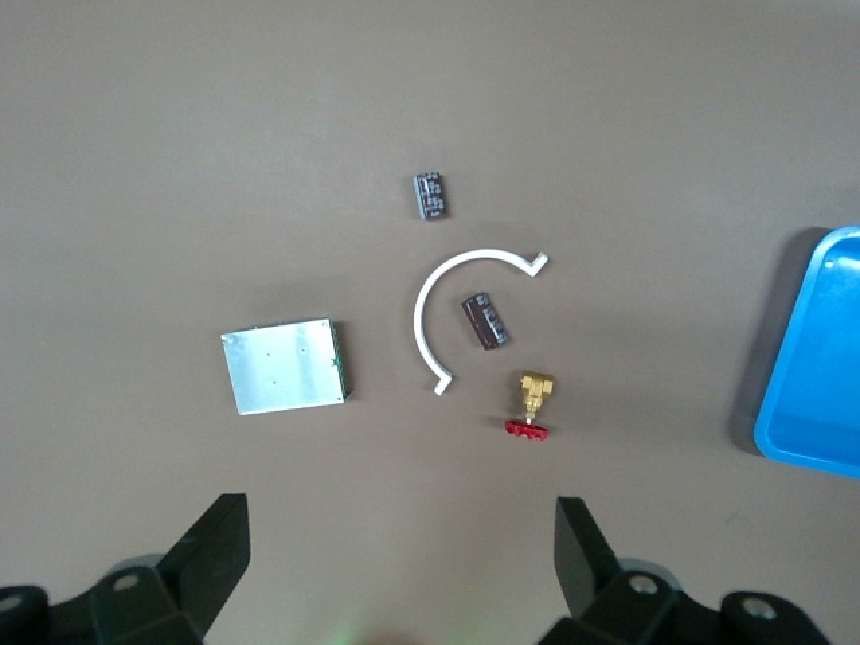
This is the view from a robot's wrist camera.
Q1. the 3d offset from hand to the white curved clip in hand frame
Answer in inches. Reply in plain English.
A1. To get to the white curved clip: 4.6 inches right, 3.6 inches up and 16.5 inches forward.

